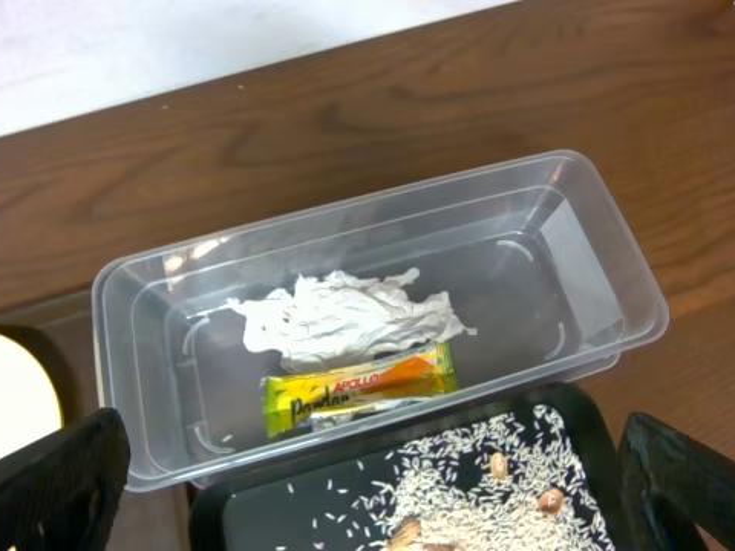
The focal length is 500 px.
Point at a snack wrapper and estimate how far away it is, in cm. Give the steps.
Location: (412, 375)
Edge pixels: (264, 408), (452, 362)
Span in pixels = √((452 − 264)² + (408 − 362)²) = 194 px
Physical span ≈ 13.4 cm
Distance = focal length × physical span ÷ span in pixels = 500 × 13.4 ÷ 194 = 34.5 cm
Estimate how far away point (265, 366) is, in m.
0.367
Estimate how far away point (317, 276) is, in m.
0.380
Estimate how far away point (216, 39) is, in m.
0.442
